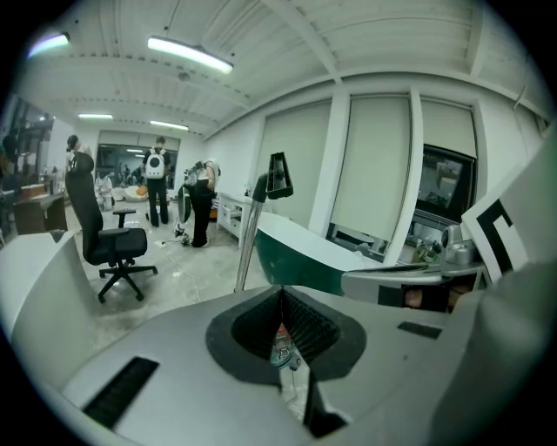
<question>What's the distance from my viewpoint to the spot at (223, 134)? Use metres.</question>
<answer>~3.422 metres</answer>
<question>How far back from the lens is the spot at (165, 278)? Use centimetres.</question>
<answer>~100.3 centimetres</answer>
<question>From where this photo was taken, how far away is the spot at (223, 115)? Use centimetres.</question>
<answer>~298.7 centimetres</answer>
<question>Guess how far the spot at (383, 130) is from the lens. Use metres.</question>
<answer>~1.139 metres</answer>
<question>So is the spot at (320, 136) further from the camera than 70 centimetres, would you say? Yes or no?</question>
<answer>yes</answer>
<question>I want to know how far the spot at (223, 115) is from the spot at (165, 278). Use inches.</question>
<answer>~162.2 inches</answer>
